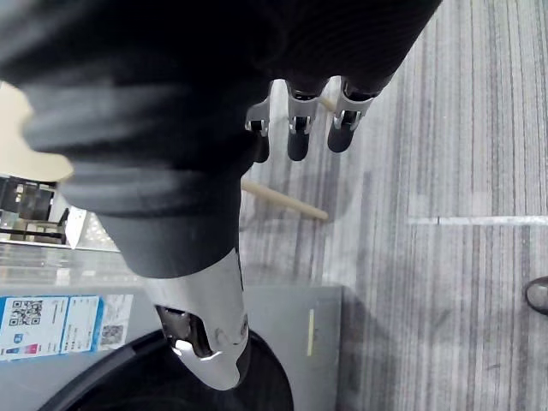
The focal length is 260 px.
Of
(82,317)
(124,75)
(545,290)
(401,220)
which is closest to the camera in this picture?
(124,75)

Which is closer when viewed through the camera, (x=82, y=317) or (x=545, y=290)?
(x=82, y=317)

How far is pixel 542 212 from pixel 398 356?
39.1 cm

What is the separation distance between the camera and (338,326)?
63.7 centimetres

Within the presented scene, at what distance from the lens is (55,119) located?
4.7 centimetres

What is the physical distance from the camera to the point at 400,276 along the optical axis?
1.953 ft

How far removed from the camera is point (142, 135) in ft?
0.155

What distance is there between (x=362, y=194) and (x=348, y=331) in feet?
1.174

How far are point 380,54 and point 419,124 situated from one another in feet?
2.210

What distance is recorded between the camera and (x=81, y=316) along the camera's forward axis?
0.265 metres

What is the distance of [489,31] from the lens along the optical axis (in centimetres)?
55.1

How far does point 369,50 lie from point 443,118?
669 millimetres

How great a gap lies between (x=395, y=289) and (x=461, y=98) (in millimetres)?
453

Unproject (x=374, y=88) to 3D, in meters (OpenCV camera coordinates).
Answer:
(0.040, -0.048, 0.097)

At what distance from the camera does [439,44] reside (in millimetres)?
622

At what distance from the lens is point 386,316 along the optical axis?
1.966 feet

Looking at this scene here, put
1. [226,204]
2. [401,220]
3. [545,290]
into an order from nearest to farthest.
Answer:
1. [226,204]
2. [545,290]
3. [401,220]

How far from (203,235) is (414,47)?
847 mm

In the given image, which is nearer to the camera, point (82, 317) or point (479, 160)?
point (82, 317)

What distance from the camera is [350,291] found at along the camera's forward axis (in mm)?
675

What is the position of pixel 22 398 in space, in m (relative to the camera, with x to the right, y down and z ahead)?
(-0.221, 0.166, 0.226)

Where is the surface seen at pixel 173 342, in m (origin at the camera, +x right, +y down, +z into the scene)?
(-0.027, 0.037, 0.075)

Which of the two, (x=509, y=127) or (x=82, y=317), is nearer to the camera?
(x=82, y=317)
